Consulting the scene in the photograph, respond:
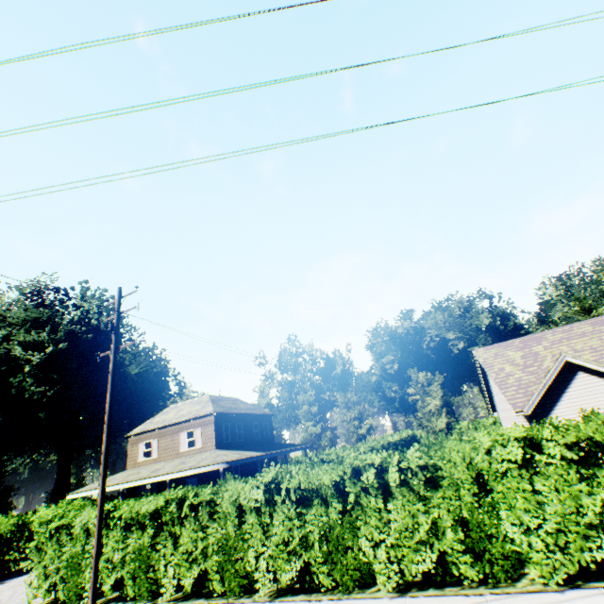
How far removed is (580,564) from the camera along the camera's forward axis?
7.15 m

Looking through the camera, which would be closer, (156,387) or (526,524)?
(526,524)

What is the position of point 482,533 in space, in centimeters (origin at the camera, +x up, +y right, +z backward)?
(-561, 438, -732)

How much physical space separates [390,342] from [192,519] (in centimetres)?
4745

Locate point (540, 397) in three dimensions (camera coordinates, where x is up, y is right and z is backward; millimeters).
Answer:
(-4963, 12348, -15648)

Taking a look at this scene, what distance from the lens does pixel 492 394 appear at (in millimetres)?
23609

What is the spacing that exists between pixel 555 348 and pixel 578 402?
4720mm

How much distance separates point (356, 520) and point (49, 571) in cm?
1329

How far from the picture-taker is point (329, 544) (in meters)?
8.65

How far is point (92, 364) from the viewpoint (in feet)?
147

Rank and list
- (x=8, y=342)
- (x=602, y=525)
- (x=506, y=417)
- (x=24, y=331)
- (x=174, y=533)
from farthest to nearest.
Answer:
(x=8, y=342) > (x=24, y=331) > (x=506, y=417) > (x=174, y=533) > (x=602, y=525)

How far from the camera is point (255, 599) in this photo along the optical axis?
884 cm

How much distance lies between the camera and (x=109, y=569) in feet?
37.1

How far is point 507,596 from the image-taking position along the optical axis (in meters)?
6.59

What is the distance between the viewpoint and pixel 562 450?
7273 millimetres

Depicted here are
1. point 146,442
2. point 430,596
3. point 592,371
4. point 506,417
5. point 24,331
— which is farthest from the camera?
point 24,331

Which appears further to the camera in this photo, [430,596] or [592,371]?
[592,371]

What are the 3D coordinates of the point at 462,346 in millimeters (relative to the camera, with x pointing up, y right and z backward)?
(-8874, 31852, -59781)

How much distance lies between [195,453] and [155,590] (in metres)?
14.8

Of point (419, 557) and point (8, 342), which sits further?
point (8, 342)

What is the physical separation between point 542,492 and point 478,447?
149 cm

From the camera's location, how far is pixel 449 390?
6775cm

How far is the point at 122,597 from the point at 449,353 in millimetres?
59855
